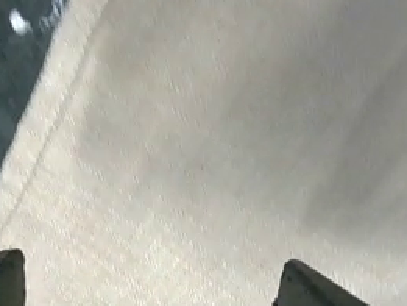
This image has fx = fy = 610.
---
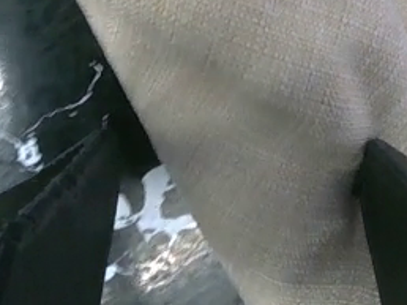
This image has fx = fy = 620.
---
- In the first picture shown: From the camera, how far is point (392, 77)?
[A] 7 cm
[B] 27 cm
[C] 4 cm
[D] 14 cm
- D
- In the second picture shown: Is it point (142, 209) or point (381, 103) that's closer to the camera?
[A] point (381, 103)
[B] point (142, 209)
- A
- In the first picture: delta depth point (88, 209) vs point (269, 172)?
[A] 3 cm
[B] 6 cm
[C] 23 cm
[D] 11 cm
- A
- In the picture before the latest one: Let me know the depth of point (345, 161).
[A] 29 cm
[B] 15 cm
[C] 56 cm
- B
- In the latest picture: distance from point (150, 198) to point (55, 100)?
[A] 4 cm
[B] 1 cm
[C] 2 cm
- A
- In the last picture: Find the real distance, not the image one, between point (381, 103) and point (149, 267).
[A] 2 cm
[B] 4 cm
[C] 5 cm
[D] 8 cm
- D
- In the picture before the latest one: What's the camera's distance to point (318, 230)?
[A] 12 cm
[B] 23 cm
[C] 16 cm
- C
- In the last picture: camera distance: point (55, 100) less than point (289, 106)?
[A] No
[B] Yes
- A
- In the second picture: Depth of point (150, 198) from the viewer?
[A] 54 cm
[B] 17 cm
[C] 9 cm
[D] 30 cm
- B
